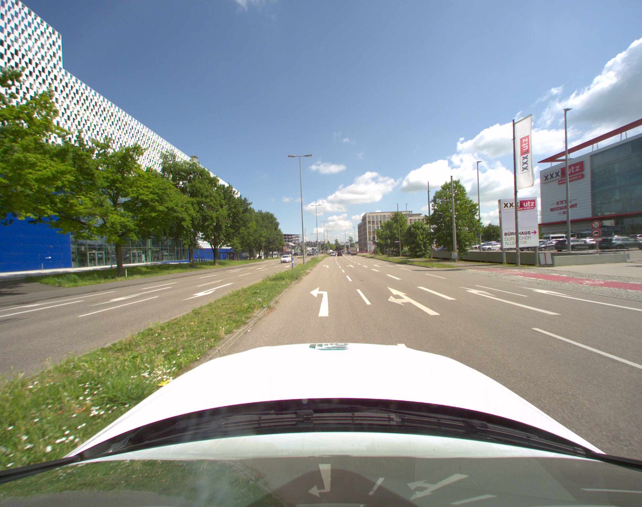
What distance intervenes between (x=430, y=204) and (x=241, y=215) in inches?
1216

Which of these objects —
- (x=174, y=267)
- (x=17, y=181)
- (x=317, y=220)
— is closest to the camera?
(x=17, y=181)

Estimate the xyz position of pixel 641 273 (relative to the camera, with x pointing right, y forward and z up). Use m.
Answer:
(16.28, 12.36, -1.09)

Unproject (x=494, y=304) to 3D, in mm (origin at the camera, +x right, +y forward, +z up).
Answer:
(4878, 6953, -1509)

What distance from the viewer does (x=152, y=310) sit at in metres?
6.98

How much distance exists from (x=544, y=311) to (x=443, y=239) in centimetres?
2534

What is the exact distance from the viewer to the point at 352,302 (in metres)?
7.56

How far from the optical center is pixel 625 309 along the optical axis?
6380 mm

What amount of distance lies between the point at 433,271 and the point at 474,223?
14180 mm

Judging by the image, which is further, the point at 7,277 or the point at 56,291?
the point at 7,277

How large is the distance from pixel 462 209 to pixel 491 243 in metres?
29.9

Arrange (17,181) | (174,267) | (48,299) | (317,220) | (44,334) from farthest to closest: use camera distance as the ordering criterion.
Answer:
1. (317,220)
2. (174,267)
3. (48,299)
4. (17,181)
5. (44,334)

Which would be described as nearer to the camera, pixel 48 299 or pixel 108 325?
pixel 108 325

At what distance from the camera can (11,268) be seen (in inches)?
1062

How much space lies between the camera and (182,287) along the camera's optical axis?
44.9ft

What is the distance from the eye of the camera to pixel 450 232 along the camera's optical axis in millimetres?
29686

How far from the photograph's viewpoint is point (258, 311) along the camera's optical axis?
612 cm

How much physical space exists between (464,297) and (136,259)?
179 feet

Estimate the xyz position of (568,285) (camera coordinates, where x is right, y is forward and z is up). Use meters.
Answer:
(10.81, 10.70, -1.45)

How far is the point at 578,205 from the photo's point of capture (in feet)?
233

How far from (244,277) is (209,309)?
1174cm

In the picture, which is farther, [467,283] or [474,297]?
[467,283]

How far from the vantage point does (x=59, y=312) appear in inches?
316
